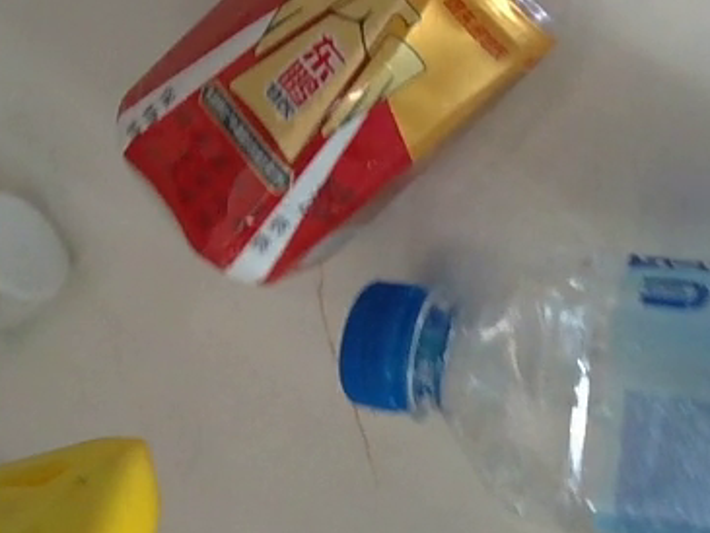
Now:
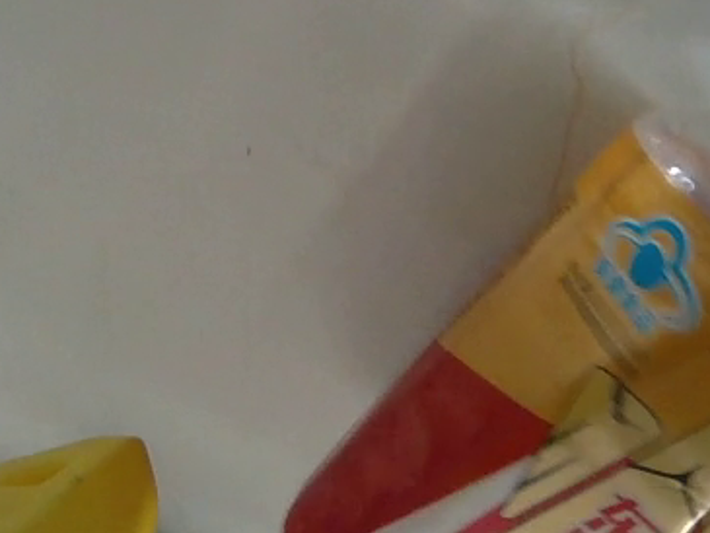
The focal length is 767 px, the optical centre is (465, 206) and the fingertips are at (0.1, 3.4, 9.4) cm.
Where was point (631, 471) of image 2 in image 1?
[331, 17]
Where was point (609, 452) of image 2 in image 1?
[321, 3]
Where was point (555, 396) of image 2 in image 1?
out of view
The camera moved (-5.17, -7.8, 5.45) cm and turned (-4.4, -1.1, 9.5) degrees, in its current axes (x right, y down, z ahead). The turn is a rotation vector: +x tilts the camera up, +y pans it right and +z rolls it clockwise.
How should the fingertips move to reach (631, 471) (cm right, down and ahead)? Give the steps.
In image 1: (331, 17)
Lens distortion: small
With the camera's turn undone = (331, 17) rotated by (4.4, 1.1, -9.5) degrees = (309, -22)
Disparity in y = -22 - 471 = -493 px
Pixels from centre = -22 - 206 = -228 px
Depth = (focal length × move down - pixels from centre × move ahead) / disparity = (767 × (-7.8) - (-228) × 5.45) / (-493) = (-5982.6 - (-1242.6)) / (-493) = -4740 / (-493) = 9.6 cm
Right of the camera = (x - centre x) × depth / focal length = (631 - 465) × 9.6 / 767 = 2.1 cm
Down from the camera = (y - centre y) × depth / focal length = (471 - 206) × 9.6 / 767 = 3.3 cm
Offset = (right, down, depth) - fingertips = (2.1, 3.3, 9.6) - (0.1, 3.4, 9.4) = (2.0, -0.1, 0.2) cm
If I closed now, would that point be between the fingertips? yes
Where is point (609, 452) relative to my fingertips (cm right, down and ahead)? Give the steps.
In image 1: (321, 3)
Lens distortion: small
With the camera's turn undone = (321, 3) rotated by (4.4, 1.1, -9.5) degrees = (296, -34)
Disparity in y = -34 - 452 = -486 px
Pixels from centre = -34 - 206 = -240 px
Depth = (focal length × move down - pixels from centre × move ahead) / disparity = (767 × (-7.8) - (-240) × 5.45) / (-486) = (-5982.6 - (-1308)) / (-486) = -4674.6 / (-486) = 9.6 cm
Right of the camera = (x - centre x) × depth / focal length = (609 - 465) × 9.6 / 767 = 1.8 cm
Down from the camera = (y - centre y) × depth / focal length = (452 - 206) × 9.6 / 767 = 3.1 cm
Offset = (right, down, depth) - fingertips = (1.8, 3.1, 9.6) - (0.1, 3.4, 9.4) = (1.7, -0.3, 0.2) cm
If I closed now, would that point be between the fingertips? yes
